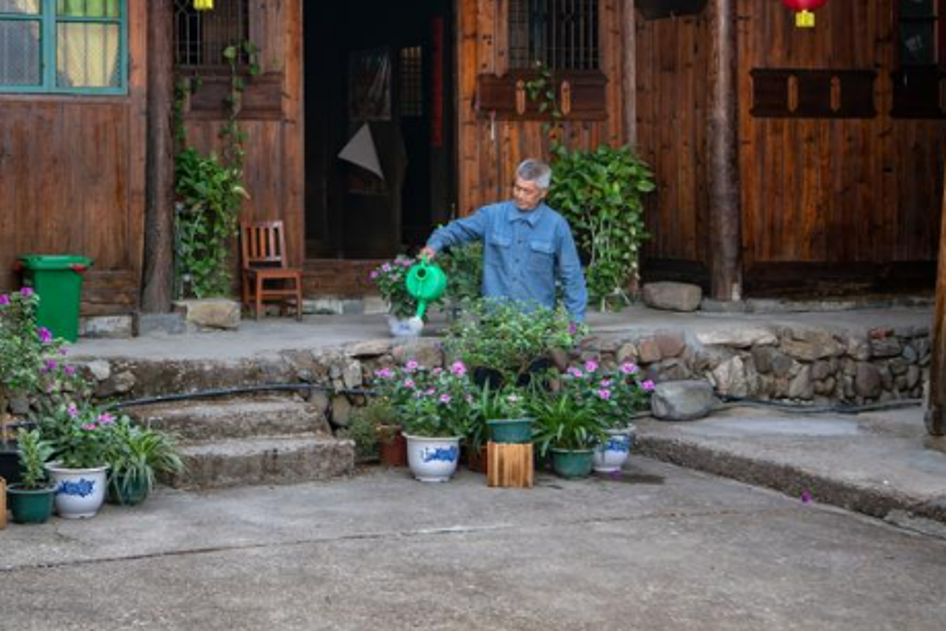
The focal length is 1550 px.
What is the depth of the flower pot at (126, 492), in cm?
873.4
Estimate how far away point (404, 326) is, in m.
11.48
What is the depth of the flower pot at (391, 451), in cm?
1020.3
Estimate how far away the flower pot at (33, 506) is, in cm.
829.7
